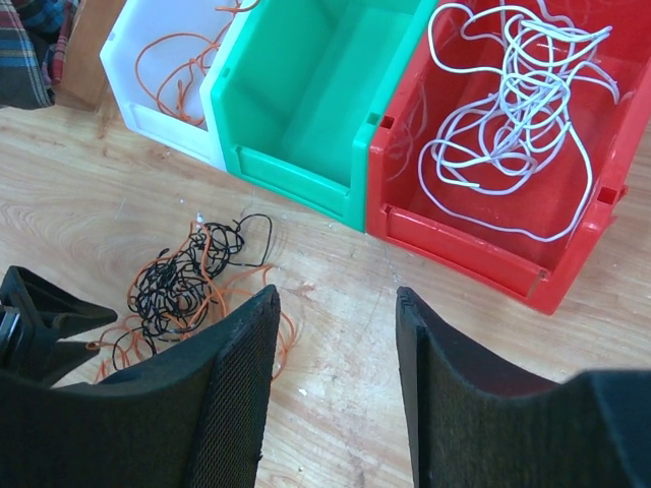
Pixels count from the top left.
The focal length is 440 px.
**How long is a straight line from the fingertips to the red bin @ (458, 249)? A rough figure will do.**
About 118 millimeters.

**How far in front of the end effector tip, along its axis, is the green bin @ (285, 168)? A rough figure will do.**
About 145 millimeters.

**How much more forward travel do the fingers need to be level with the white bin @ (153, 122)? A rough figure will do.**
About 219 millimeters.

